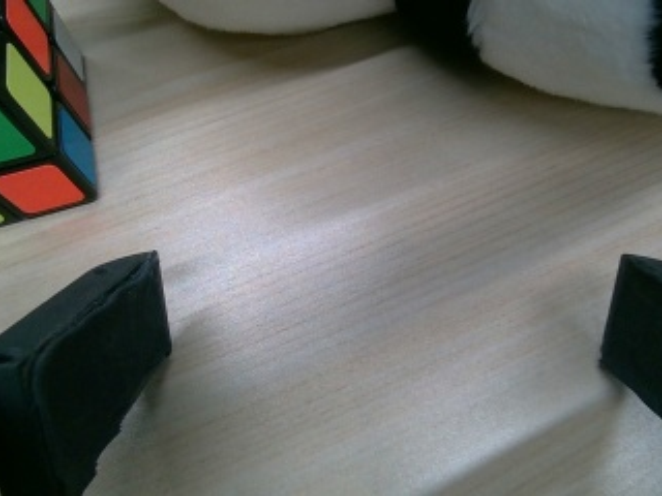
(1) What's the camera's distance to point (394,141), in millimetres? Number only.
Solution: 123
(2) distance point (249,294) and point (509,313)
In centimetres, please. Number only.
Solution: 6
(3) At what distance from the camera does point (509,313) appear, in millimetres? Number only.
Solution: 101
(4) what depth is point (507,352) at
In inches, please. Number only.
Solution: 4
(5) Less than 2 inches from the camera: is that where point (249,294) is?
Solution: No
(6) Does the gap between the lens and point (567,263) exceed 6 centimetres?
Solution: Yes
